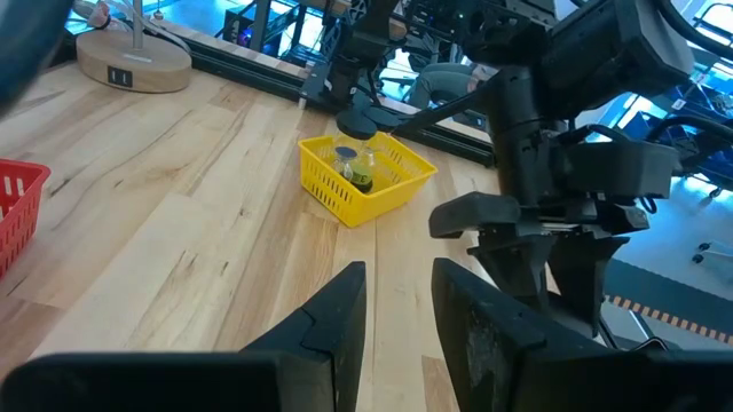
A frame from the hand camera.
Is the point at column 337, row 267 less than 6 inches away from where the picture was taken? No
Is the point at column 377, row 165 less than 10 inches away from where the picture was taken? No
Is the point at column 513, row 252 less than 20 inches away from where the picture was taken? Yes
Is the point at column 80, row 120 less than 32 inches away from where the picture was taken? Yes
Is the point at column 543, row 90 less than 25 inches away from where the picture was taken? Yes
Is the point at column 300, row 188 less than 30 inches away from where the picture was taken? Yes
